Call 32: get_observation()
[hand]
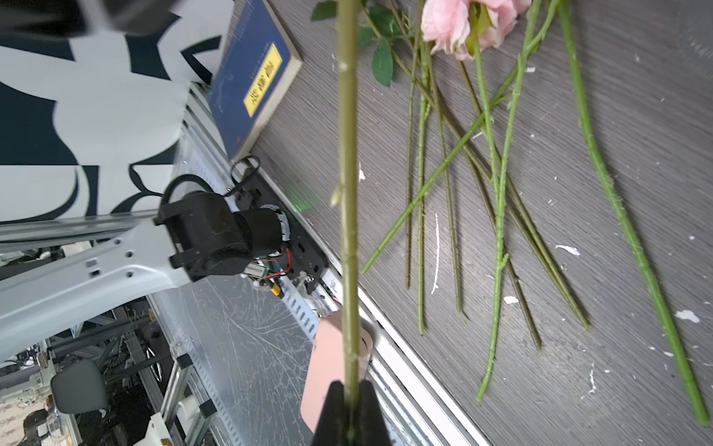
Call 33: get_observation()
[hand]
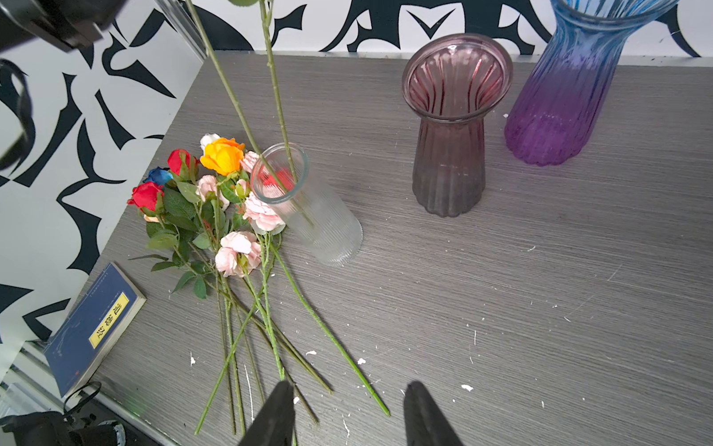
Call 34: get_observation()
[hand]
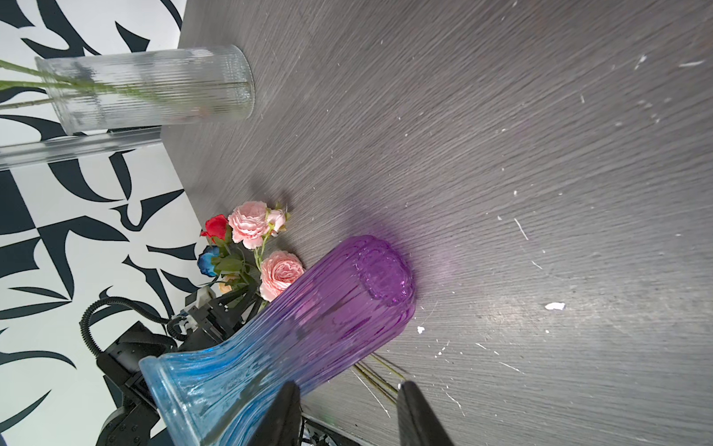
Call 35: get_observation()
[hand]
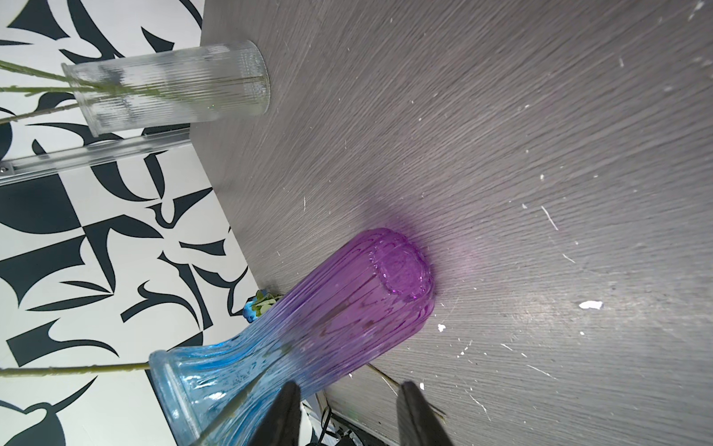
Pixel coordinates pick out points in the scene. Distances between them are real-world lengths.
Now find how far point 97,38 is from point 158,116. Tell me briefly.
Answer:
About 28.8 centimetres.
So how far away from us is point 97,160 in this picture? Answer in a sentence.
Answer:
It's 70.6 centimetres away.
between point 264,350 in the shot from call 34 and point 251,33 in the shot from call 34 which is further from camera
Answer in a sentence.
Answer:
Point 251,33 in the shot from call 34 is more distant.
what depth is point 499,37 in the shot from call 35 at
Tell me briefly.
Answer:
Approximately 17.9 centimetres.
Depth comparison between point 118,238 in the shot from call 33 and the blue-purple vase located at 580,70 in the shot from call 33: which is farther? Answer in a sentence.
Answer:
It would be point 118,238 in the shot from call 33.
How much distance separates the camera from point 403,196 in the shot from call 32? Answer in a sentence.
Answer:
It's 31.7 centimetres away.
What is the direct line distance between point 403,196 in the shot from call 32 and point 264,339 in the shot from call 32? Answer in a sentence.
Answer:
I'd say 34.0 centimetres.
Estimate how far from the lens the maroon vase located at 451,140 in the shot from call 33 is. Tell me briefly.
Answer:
About 31.4 centimetres.
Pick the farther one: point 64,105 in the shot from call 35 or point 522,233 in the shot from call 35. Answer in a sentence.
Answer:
The farther one is point 64,105 in the shot from call 35.
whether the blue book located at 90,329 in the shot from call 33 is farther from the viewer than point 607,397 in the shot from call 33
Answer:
Yes
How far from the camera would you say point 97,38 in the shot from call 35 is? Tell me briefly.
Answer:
Roughly 47.7 centimetres.
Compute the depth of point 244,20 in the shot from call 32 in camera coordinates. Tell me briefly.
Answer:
Roughly 41.2 centimetres.
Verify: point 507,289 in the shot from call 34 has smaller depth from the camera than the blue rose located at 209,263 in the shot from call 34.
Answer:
Yes
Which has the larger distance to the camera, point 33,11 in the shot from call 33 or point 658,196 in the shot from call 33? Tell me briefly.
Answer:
Point 658,196 in the shot from call 33, I'd say.
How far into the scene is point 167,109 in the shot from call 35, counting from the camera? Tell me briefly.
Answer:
Estimated at 34.1 centimetres.
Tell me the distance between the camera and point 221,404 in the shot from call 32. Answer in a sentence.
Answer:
The camera is 61.5 centimetres from point 221,404 in the shot from call 32.
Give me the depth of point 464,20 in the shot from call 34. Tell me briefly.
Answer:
About 20.0 centimetres.
